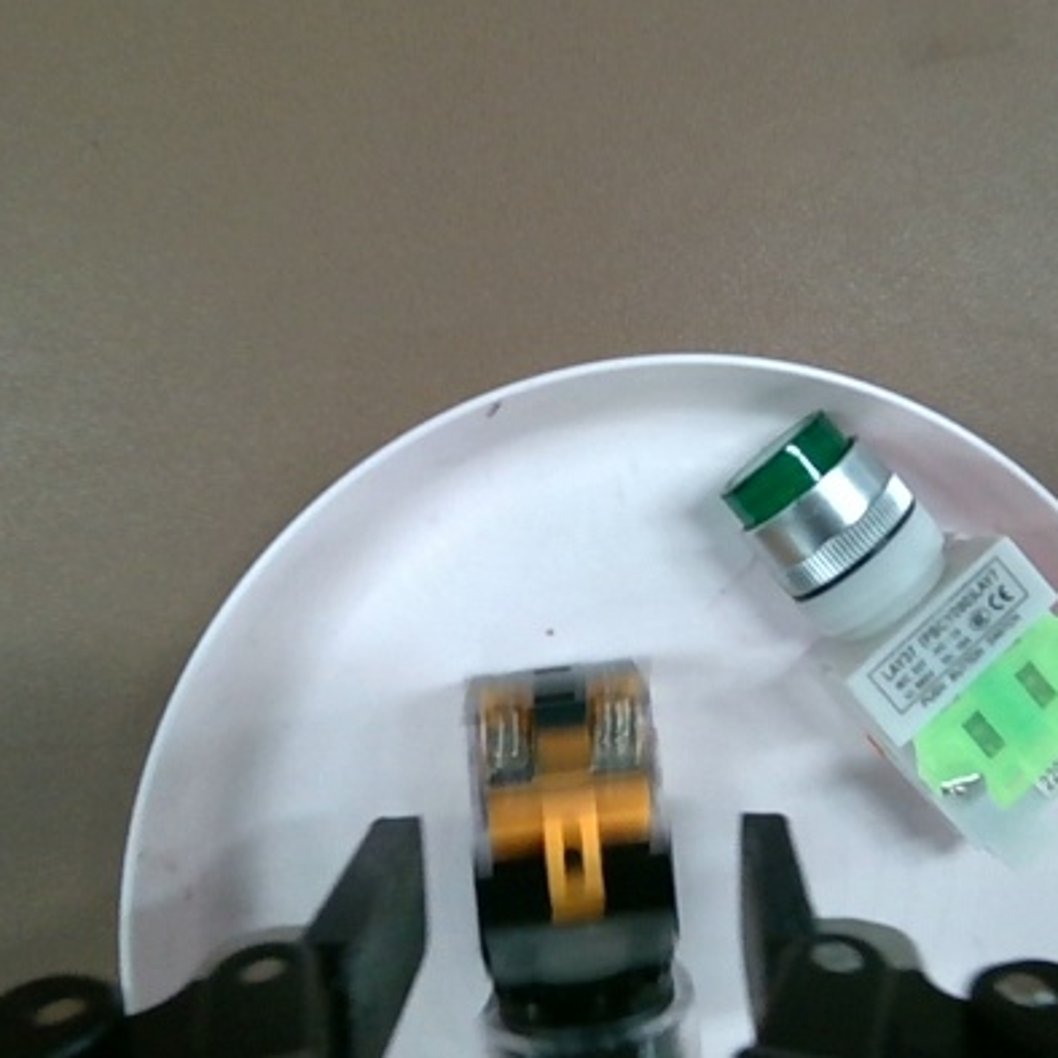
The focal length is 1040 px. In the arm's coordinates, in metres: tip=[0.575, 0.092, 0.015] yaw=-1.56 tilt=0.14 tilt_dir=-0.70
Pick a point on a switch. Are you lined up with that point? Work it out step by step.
Switch: at (562, 812)
Spot straight below the gripper: (582, 872)
Offset right in the image ≈ -0.003 m
Offset up in the image ≈ 0.014 m
Image right, in the arm's axes = (cos(yaw), sin(yaw)) = (cos(-1.56), sin(-1.56)) = (0.011, -1.000)
Image up, in the arm's axes = (-sin(yaw), cos(yaw)) = (1.000, 0.011)
Move = offset right × image right + offset up × image up = -0.003 × (0.011, -1.000) + 0.014 × (1.000, 0.011) = (0.014, 0.003) m
Goal = tip + move = (0.575, 0.092) + (0.014, 0.003) = (0.589, 0.095) m
Length of the move = √(0.014² + 0.003²) = 0.014 m
Lined up (within 0.02 m)? 0.014 < 0.02, so yes
